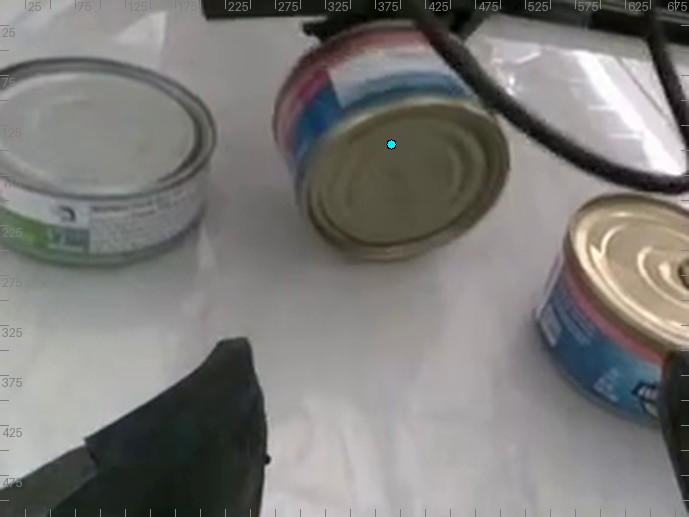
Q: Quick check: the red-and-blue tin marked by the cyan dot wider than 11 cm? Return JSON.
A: {"estimate": false}
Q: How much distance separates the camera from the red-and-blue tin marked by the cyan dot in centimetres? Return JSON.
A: {"estimate_cm": 27.1}
